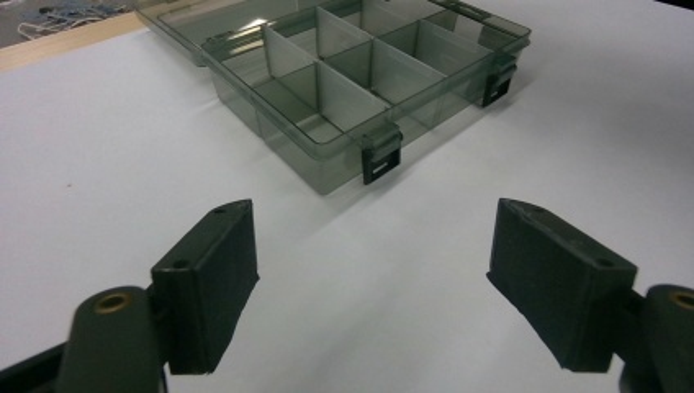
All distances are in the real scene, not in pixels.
distance from pixel [557, 56] to pixel [197, 27]? Tell me briefly.
Pixel [557, 56] and pixel [197, 27] sit about 33cm from each other.

How far is it from pixel [365, 375] over to pixel [446, 174]? Tell me briefly.
The estimated distance from pixel [446, 174] to pixel [365, 375] is 13cm.

Let me check the distance from pixel [563, 59] to pixel [228, 243]. Use a full sentence.
The vector from pixel [563, 59] to pixel [228, 243] has a length of 35cm.

how far away is pixel [563, 59] from the camera in this shot
Use a full sentence.
From where the picture was taken, pixel [563, 59] is about 31cm away.

Between pixel [365, 375] and pixel [437, 256], what's closest to the camera? Tell me briefly.
Depth-wise, of pixel [365, 375] and pixel [437, 256], the nearer is pixel [365, 375].

